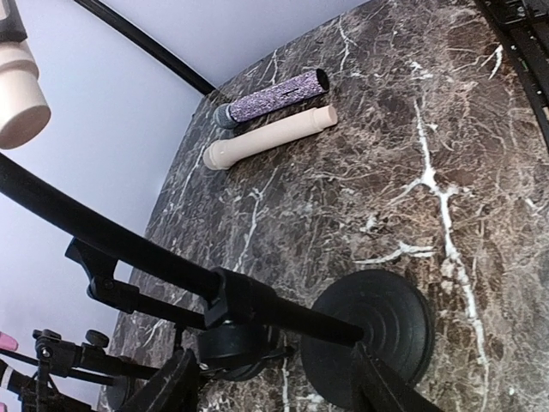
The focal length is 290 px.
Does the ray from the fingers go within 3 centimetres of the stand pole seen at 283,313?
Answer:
Yes
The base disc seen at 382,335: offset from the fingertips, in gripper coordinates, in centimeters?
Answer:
Right 7.9 centimetres, then down 7.1 centimetres, then forward 7.1 centimetres
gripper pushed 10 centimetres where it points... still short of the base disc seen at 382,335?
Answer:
No
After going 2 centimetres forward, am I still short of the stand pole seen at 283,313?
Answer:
Yes
